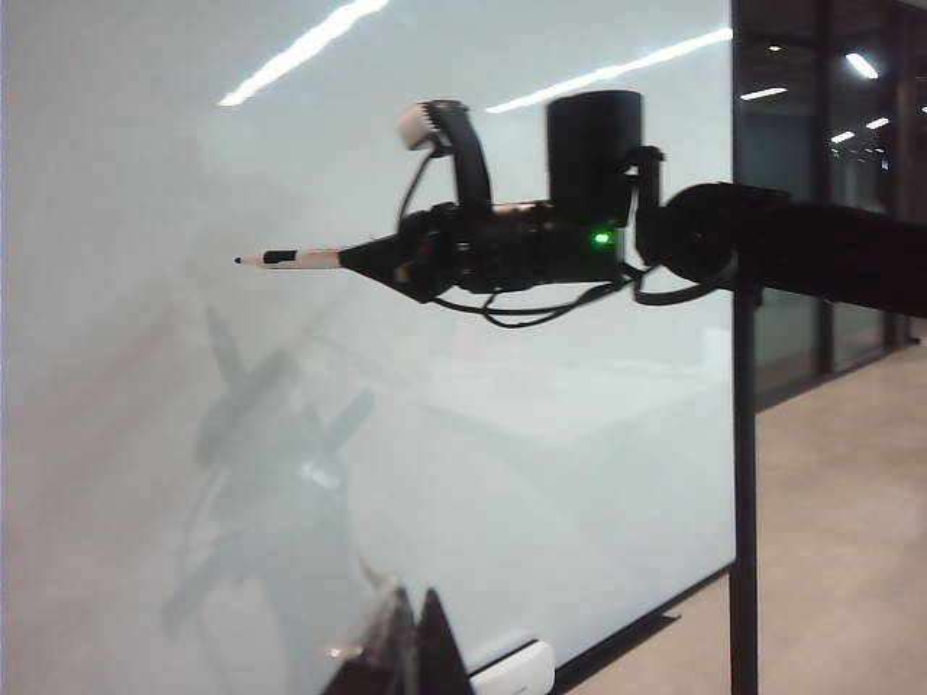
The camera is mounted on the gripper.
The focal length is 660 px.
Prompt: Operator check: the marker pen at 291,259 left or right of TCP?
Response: left

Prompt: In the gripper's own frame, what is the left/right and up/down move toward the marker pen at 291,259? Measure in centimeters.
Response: 13.4 cm to the left / 10.3 cm down

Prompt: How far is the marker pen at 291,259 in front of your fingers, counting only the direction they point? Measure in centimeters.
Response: 40.2 cm

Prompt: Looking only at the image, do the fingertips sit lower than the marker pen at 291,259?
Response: yes

